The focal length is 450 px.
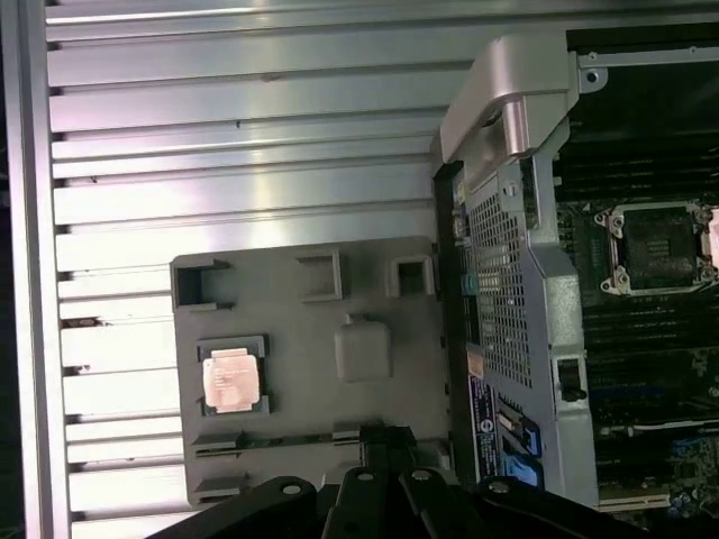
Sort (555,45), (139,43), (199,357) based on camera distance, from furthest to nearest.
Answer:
(139,43)
(199,357)
(555,45)

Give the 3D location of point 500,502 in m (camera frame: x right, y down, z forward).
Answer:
(0.033, 0.054, 0.104)

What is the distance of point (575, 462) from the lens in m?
0.204

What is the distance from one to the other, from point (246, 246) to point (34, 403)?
218 millimetres

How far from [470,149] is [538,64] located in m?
0.087

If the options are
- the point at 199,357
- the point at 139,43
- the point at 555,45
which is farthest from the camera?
the point at 139,43

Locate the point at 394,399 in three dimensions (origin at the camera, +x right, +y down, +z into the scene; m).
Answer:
(0.029, 0.103, 0.367)

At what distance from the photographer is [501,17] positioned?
1.264 feet

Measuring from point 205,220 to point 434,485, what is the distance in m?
0.321

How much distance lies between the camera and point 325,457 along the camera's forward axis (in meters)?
0.361

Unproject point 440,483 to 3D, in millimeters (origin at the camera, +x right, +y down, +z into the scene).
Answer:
(20, 51, 107)

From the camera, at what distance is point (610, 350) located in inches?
14.11

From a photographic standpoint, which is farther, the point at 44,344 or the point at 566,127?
the point at 44,344

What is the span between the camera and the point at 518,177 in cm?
22.5

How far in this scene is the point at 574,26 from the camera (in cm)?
38.7

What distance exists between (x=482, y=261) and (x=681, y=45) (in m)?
0.154

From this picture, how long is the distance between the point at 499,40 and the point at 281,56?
227 mm

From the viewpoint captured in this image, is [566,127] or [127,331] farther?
[127,331]

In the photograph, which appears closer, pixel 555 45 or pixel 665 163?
pixel 555 45

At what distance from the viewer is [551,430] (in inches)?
8.34

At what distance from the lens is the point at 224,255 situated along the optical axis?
0.369 meters

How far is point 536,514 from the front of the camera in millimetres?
98

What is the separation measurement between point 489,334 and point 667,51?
18.2 centimetres
